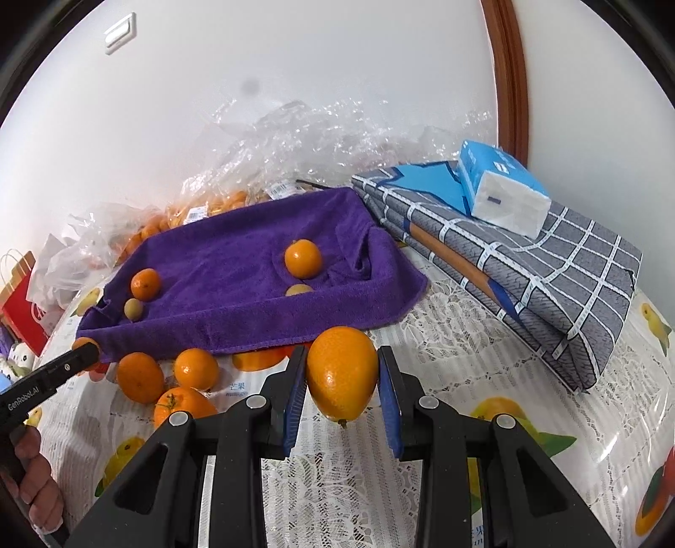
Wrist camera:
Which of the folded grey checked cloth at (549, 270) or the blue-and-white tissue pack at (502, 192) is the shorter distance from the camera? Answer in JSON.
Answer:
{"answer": "folded grey checked cloth"}
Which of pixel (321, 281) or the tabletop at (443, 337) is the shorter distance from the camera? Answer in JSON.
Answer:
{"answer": "tabletop at (443, 337)"}
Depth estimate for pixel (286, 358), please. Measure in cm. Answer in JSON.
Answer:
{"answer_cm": 17.6}
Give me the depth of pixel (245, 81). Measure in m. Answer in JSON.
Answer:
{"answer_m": 0.339}
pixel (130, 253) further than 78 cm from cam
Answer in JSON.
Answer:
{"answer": false}
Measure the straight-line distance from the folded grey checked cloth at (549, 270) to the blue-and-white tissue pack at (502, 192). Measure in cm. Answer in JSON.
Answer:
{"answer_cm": 9.0}
